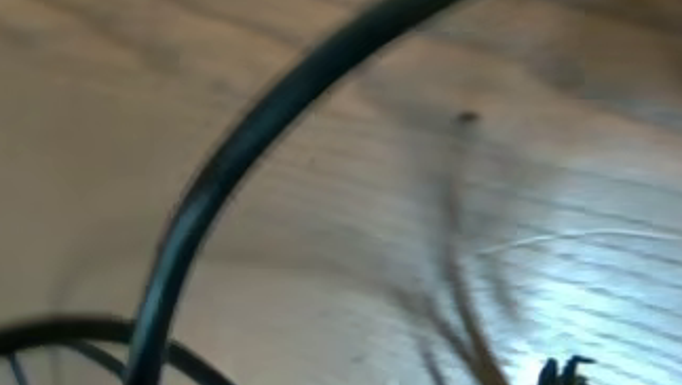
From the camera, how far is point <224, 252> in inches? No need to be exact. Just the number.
8
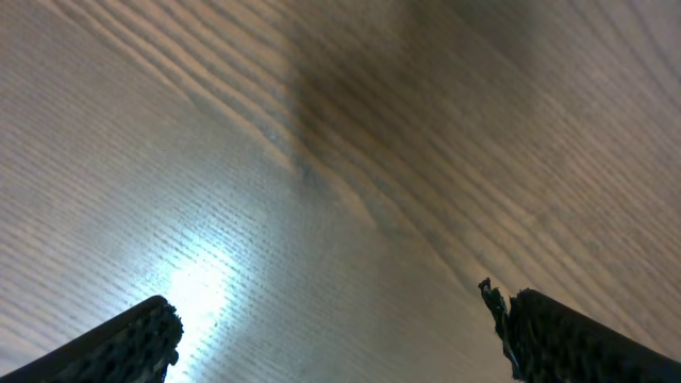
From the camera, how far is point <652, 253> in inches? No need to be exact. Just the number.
10
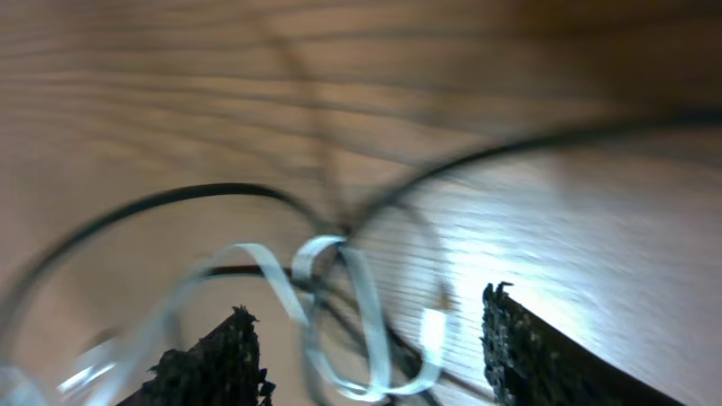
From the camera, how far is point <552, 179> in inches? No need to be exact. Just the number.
5
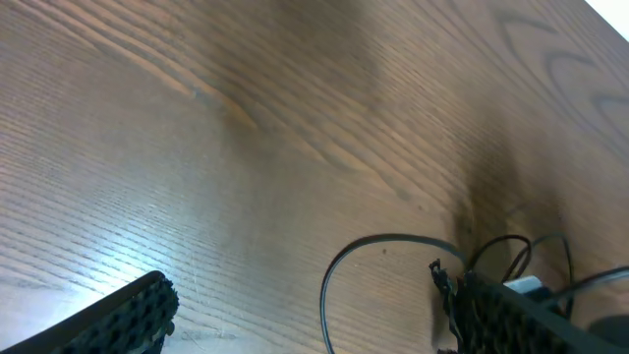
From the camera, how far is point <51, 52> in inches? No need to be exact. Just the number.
9
